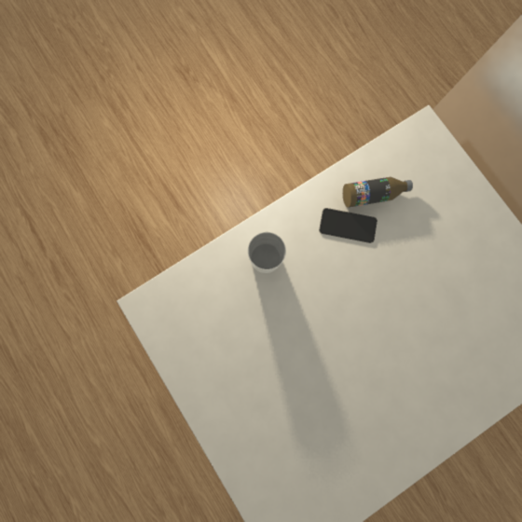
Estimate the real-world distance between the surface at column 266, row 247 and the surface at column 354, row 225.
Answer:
243 mm
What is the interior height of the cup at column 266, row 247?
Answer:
127 mm
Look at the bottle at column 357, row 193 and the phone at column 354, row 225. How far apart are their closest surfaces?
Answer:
12 mm
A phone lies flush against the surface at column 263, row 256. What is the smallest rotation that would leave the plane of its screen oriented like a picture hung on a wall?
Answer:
90°
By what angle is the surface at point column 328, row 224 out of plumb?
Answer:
90°
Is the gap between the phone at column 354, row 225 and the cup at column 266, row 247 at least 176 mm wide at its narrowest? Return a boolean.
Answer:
False
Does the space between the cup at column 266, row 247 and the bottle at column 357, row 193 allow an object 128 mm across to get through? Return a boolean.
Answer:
True
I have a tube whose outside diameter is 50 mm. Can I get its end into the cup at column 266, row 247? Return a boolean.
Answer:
True
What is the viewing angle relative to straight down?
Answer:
7°
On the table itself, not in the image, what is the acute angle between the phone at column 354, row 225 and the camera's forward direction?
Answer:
81°
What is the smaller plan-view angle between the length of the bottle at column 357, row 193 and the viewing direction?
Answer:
79°
